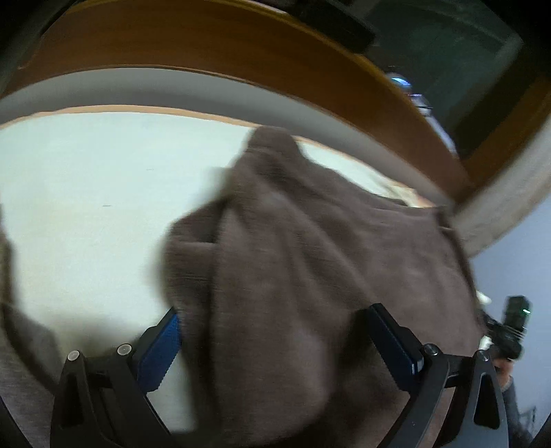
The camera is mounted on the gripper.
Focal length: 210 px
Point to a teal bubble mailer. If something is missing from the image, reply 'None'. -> None
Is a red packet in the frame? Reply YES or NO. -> NO
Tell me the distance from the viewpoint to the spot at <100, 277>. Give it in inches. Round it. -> 4 in
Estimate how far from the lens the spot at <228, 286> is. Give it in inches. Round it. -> 4 in
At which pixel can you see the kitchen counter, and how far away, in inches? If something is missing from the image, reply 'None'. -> None
